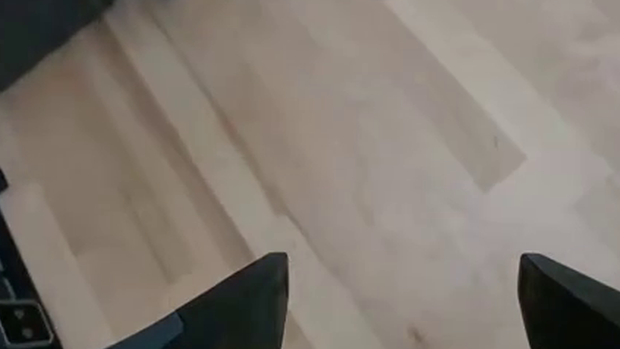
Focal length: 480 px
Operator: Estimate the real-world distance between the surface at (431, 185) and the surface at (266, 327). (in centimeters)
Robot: 32.8 centimeters.
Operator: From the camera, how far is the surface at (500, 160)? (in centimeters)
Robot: 38.7 centimeters.
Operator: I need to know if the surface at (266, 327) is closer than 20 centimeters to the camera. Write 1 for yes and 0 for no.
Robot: 1
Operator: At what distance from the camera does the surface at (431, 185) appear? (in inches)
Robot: 15.5 inches.
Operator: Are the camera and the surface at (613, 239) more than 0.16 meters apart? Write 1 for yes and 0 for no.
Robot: 1
